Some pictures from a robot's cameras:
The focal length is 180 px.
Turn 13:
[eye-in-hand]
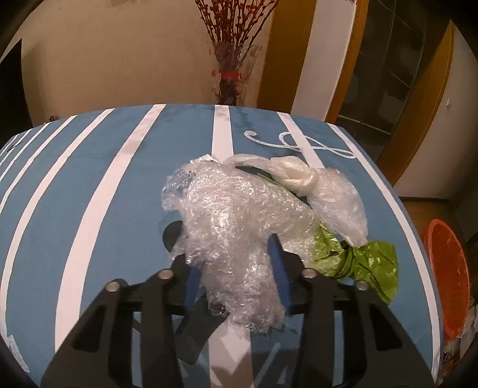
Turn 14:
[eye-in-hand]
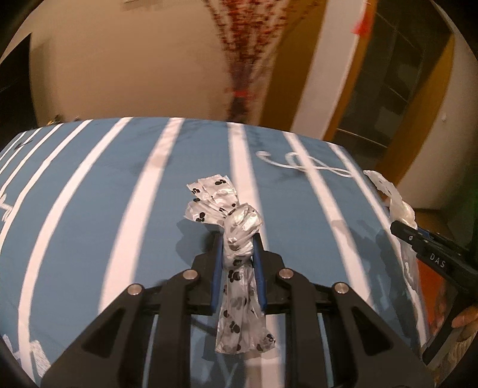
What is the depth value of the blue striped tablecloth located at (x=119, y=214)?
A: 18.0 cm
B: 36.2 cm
A
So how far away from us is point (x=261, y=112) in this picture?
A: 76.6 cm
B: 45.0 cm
A
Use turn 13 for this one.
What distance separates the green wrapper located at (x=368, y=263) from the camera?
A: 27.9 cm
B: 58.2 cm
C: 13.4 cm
C
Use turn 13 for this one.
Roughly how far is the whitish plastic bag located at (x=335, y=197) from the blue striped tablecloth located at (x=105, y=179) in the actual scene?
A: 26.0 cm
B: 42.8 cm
A
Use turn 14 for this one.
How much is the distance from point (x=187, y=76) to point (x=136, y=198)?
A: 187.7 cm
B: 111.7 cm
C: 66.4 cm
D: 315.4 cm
C
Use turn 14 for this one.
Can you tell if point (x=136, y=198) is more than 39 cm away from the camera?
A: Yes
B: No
B
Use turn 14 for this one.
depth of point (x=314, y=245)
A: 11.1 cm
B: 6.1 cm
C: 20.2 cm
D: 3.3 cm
C
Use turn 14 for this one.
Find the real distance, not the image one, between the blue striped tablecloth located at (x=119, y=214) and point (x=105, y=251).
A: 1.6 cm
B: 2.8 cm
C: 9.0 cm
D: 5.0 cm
D
